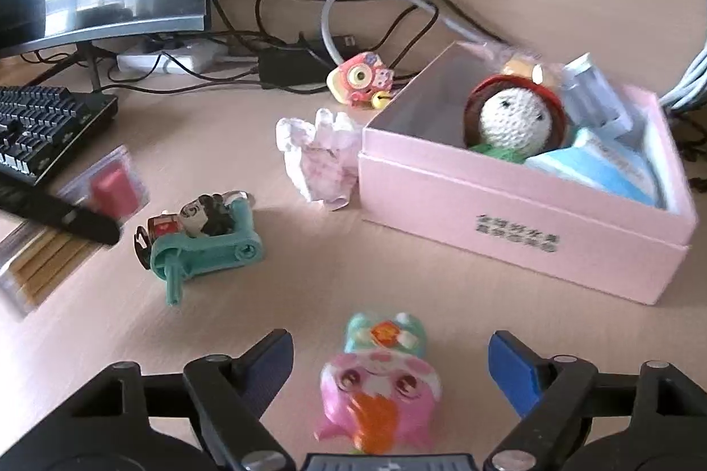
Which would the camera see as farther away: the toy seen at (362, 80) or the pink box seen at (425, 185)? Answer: the toy
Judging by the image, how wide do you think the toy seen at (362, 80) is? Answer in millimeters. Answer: 62mm
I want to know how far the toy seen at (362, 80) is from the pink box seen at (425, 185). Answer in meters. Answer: 0.19m
